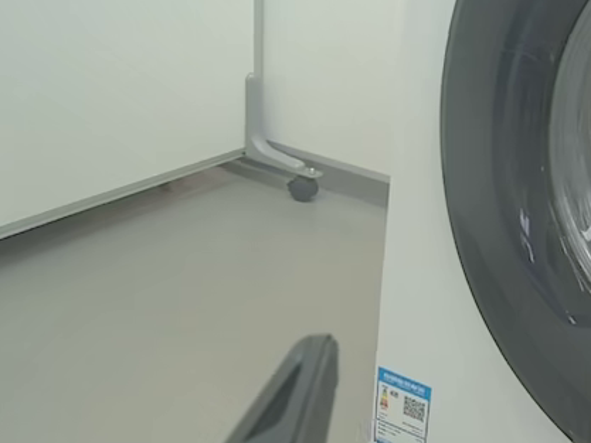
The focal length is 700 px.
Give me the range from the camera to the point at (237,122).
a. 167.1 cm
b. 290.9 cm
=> a.
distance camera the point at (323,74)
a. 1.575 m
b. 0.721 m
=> a.
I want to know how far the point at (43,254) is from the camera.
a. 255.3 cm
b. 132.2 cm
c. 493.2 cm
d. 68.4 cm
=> b.
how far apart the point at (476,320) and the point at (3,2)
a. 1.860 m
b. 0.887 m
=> b.
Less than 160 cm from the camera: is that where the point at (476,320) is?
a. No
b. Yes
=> b.
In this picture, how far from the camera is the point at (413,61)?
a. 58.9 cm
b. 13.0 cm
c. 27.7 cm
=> a.
